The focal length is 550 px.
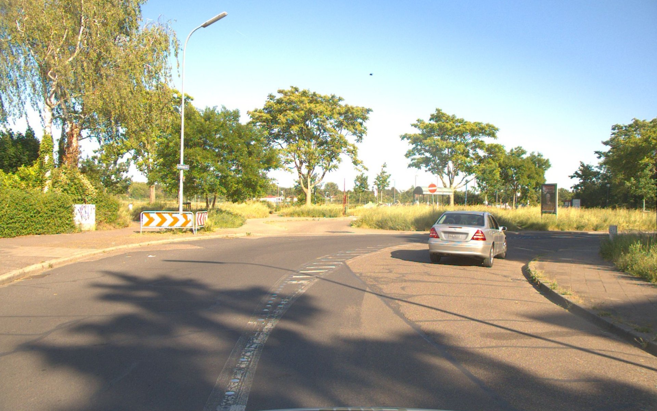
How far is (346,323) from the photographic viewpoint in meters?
7.19

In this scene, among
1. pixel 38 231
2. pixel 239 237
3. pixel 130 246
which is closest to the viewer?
pixel 130 246

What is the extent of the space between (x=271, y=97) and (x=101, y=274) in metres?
45.3

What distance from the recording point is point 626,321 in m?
7.57

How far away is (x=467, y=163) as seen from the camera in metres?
69.0

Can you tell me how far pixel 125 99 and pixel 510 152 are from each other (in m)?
55.8

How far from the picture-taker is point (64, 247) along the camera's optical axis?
16.9m

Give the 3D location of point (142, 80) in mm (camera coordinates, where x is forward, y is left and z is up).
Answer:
(26815, 9311, 5636)

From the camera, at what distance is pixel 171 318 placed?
735 cm

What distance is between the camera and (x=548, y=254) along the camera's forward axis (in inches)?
690

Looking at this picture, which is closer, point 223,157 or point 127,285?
point 127,285

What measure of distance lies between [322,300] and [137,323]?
9.51 ft

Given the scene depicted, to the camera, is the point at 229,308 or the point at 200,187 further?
the point at 200,187

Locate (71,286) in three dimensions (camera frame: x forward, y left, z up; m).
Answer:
(10.15, 4.82, -1.47)

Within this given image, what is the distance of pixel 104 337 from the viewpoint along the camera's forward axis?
6314 mm

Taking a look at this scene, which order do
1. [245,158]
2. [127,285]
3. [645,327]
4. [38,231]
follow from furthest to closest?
1. [245,158]
2. [38,231]
3. [127,285]
4. [645,327]

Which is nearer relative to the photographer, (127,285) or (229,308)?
(229,308)

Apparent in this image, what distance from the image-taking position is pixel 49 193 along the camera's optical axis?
21.4 metres

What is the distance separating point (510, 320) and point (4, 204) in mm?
17995

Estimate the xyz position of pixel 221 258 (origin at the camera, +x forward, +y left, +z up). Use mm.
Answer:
(14800, 3021, -1425)

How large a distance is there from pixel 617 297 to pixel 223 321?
22.1ft

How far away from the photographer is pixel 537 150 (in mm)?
68387

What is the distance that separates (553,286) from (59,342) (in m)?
8.69
